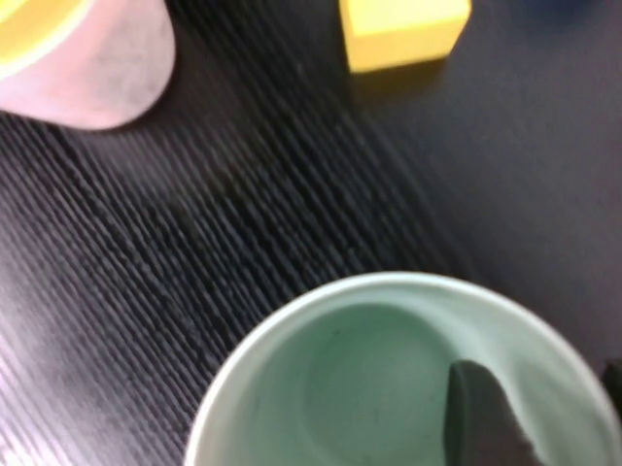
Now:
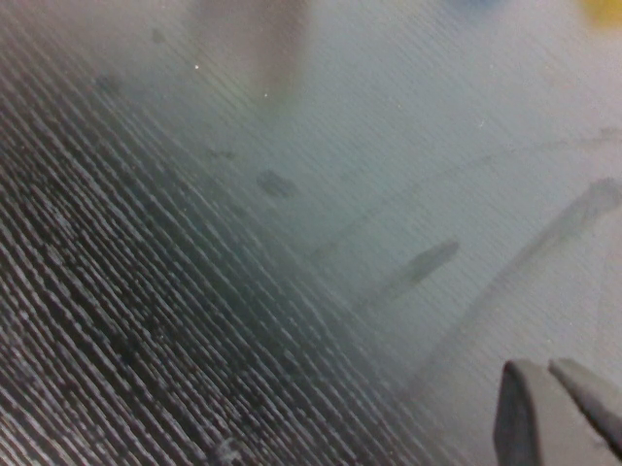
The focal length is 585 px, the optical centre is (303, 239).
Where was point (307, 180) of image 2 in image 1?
out of view
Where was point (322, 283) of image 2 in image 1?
out of view
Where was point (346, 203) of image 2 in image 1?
out of view
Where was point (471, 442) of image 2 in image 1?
out of view
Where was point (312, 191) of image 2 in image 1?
out of view
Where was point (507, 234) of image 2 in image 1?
out of view
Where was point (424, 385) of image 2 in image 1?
out of view
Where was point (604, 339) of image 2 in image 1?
out of view
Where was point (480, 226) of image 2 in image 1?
out of view
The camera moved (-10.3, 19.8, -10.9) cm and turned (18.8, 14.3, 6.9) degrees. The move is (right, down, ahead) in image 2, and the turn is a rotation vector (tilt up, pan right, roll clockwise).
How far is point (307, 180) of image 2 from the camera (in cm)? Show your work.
Match in image 1: out of view, so can't triangulate
Depth by eye ≈ 22.0 cm
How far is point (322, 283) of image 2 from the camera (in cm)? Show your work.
Match in image 1: out of view, so can't triangulate
Depth by eye ≈ 20.6 cm
